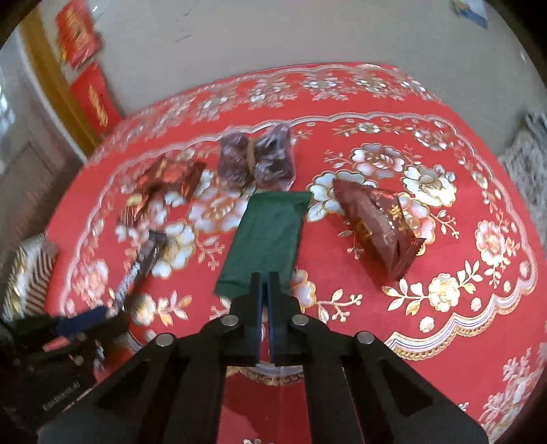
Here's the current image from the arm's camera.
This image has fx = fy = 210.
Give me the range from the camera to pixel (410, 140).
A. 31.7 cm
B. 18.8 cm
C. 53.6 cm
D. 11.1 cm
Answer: B
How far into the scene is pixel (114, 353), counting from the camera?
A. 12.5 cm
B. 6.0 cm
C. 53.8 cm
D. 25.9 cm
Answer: A
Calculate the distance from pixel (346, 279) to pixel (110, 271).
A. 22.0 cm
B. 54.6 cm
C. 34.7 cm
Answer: A
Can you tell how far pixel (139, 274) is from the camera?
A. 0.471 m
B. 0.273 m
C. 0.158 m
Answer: C
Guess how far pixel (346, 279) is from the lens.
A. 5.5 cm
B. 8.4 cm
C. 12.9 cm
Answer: C
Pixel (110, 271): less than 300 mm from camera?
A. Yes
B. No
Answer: A
